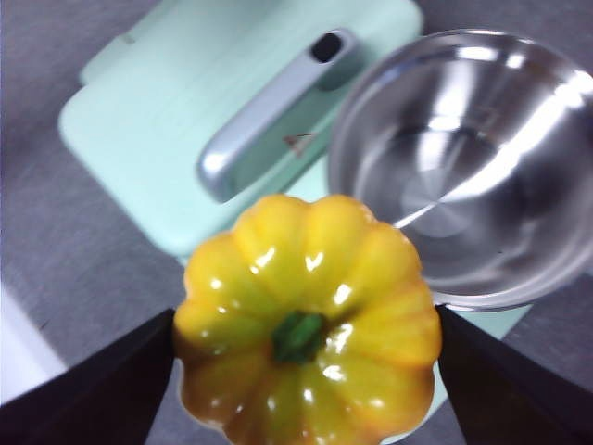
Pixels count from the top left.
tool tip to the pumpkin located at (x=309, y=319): 2.4 cm
